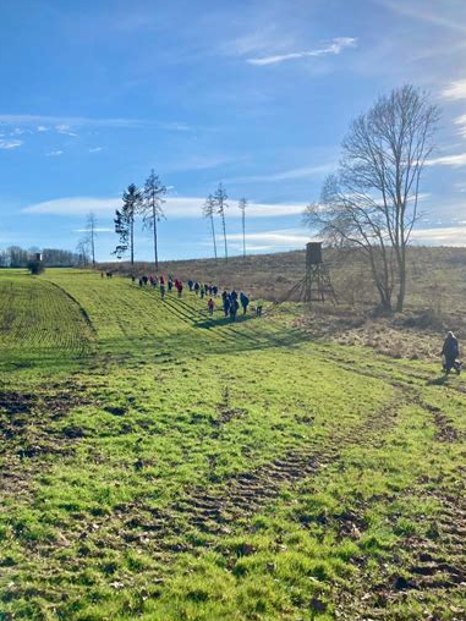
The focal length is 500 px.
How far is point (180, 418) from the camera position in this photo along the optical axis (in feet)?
50.1

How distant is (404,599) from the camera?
6.78 metres

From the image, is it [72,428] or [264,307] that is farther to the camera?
[264,307]

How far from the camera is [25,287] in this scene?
59.0 meters

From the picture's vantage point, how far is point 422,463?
12.5 meters

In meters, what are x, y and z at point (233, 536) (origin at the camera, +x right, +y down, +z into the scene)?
(0.00, 3.86, 8.36)

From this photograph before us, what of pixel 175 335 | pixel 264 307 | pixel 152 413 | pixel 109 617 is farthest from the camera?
pixel 264 307

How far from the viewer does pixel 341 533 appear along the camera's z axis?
8.70m

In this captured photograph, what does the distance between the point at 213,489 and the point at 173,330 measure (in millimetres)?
25631

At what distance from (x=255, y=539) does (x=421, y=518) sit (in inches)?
133

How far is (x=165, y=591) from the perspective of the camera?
6.52 metres

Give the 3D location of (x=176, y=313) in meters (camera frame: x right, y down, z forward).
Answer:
(-5.00, 0.30, 44.12)

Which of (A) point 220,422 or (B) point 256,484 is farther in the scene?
(A) point 220,422

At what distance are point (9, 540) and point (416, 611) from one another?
6028 millimetres

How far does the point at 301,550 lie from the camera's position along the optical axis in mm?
7989

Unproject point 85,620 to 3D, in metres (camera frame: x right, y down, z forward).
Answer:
(-1.78, 3.74, 5.78)

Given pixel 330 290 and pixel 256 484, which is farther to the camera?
pixel 330 290

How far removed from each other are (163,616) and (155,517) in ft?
10.0

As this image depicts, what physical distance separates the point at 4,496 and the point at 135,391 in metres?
8.72

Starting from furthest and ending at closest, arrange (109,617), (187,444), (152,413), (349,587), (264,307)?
(264,307)
(152,413)
(187,444)
(349,587)
(109,617)

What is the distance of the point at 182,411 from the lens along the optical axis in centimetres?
1595

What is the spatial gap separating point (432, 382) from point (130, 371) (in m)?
13.8

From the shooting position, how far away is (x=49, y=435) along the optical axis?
12.9 meters
